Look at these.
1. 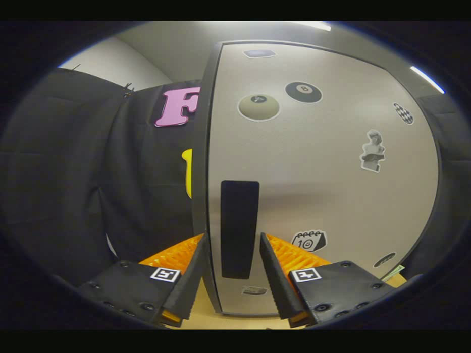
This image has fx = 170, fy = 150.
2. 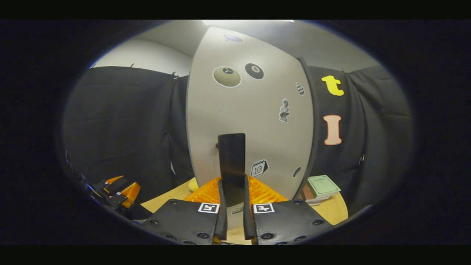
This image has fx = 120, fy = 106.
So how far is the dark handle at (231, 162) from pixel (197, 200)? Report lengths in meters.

About 0.06 meters.

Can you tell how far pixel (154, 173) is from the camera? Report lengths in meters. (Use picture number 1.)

I'd estimate 0.67 meters.

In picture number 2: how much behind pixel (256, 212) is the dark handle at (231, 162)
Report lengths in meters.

0.05 meters farther.

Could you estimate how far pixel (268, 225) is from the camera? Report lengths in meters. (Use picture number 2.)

Pixel (268, 225) sits about 0.05 meters away.

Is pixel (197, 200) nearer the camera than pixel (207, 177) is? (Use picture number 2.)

Yes

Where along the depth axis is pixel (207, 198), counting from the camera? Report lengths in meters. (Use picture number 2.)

Around 0.09 meters.

